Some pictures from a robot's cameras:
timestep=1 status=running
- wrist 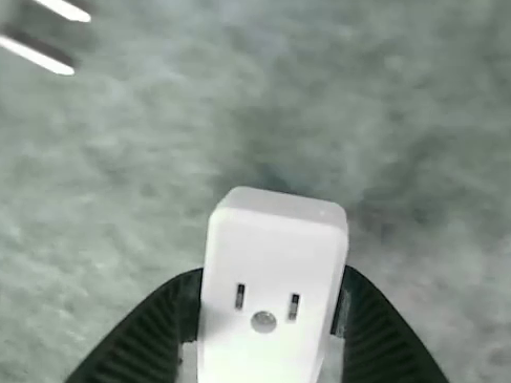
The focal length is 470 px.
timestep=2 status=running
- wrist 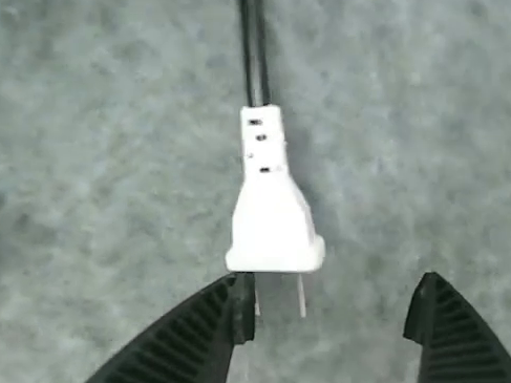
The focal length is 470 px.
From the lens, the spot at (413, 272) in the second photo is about 135 millimetres away.
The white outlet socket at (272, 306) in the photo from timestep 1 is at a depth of 108 millimetres.
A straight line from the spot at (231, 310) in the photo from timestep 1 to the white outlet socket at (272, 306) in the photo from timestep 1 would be 10 millimetres long.
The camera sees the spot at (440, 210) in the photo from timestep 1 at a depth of 121 millimetres.
